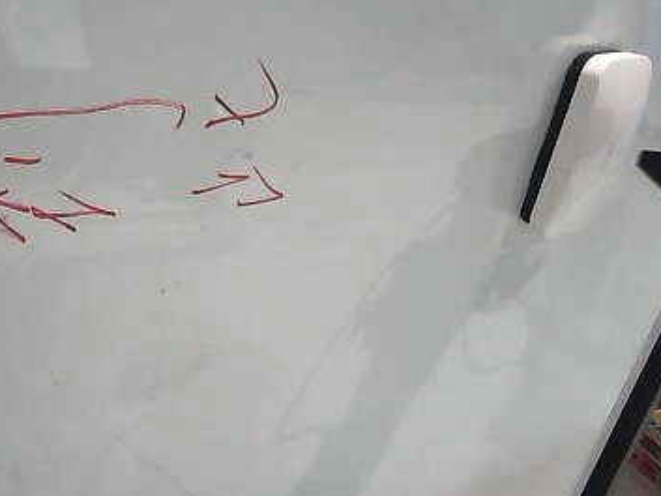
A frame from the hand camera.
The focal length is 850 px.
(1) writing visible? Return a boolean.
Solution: true
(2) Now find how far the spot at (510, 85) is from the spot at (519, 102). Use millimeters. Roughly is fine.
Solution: ~19 mm
